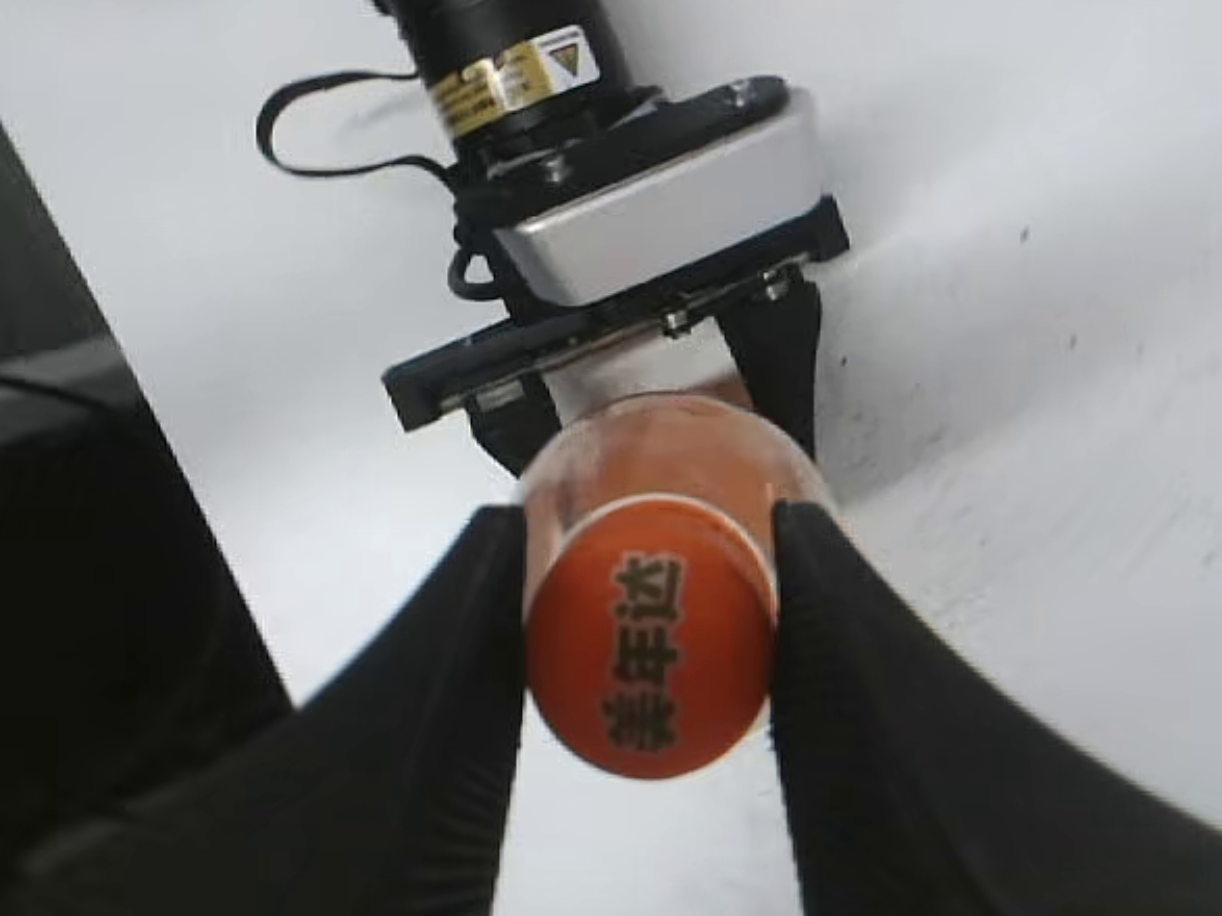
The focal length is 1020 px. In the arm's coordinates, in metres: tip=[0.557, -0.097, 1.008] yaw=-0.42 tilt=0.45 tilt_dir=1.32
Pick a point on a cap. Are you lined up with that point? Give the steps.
Cap: pixel (648, 633)
Where the gripper would land: (652, 592)
Offset right in the picture ≈ 0.000 m
Offset up in the picture ≈ -0.002 m
Picture right, in the arm's axes = (cos(yaw), sin(yaw)) = (cos(-0.42), sin(-0.42)) = (0.913, -0.408)
Picture up, in the arm's axes = (-sin(yaw), cos(yaw)) = (0.408, 0.913)
Move = offset right × picture right + offset up × picture up = 0.000 × (0.913, -0.408) + (-0.002) × (0.408, 0.913) = (-0.001, -0.002) m
Goal = tip + move = (0.557, -0.097) + (-0.001, -0.002) = (0.556, -0.099) m
Distance to move = √((-0.001)² + (-0.002)²) = 0.002 m
Lined up (within 0.02 m)? 0.002 < 0.02, so yes
